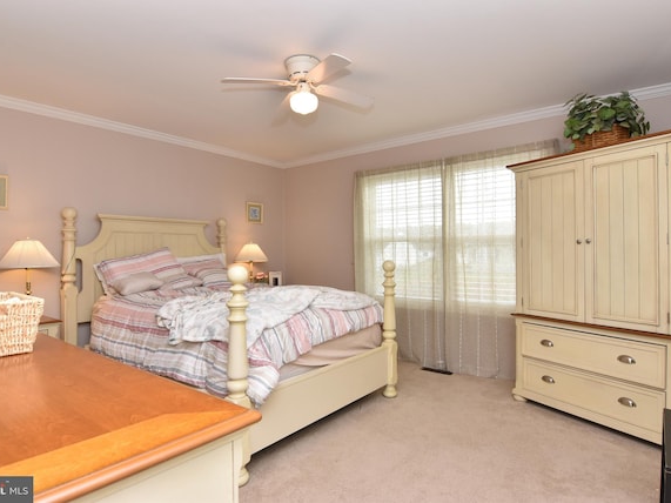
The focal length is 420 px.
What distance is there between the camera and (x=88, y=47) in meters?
2.40

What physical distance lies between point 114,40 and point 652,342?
3524mm

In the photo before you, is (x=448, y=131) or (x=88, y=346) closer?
(x=88, y=346)

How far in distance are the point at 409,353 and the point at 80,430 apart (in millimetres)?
3935

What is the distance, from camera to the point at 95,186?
145 inches

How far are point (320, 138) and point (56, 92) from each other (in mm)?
2289

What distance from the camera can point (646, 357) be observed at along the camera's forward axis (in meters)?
2.49

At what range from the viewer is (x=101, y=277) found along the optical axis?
11.7 ft

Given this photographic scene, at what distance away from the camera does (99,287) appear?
359 centimetres

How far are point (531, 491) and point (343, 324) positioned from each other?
4.50 ft

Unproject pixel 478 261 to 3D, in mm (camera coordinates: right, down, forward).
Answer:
(1314, 91, 3865)

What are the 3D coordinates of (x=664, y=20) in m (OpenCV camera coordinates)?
(1.71, -1.20, 2.21)

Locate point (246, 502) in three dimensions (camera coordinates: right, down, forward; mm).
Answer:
(-420, 1178, 1959)

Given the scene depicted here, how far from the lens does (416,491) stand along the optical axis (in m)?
2.04

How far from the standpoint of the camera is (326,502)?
1957mm

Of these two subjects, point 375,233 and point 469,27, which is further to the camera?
point 375,233

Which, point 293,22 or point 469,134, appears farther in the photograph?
point 469,134

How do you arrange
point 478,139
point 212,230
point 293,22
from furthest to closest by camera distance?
point 212,230 → point 478,139 → point 293,22

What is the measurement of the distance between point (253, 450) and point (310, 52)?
227 centimetres

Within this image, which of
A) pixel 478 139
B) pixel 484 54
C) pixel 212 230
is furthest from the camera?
pixel 212 230

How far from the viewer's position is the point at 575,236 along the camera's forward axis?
2.83 metres

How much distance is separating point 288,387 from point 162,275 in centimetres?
192

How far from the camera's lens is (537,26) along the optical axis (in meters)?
2.26
